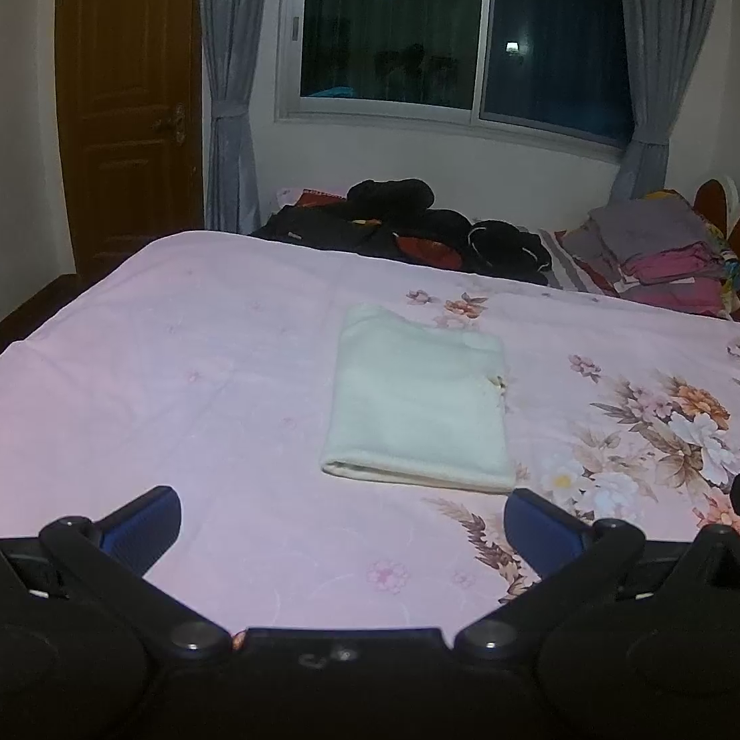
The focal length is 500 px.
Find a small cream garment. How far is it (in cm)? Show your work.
Pixel: (421, 402)
Edge pixels: (333, 388), (504, 407)
Apparent size = √((504 − 333)² + (407 − 388)²) = 172 px
Physical size ≈ 17.7 cm
Depth = focal length × physical size / apparent size = 500 × 17.7 / 172 = 51.5 cm
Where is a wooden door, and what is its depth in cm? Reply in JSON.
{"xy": [130, 94], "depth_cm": 199.2}
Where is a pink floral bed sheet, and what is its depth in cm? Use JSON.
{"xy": [156, 389], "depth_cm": 51.6}
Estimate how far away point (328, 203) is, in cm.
173.8
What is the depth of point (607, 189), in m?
2.023
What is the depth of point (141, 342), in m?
0.588
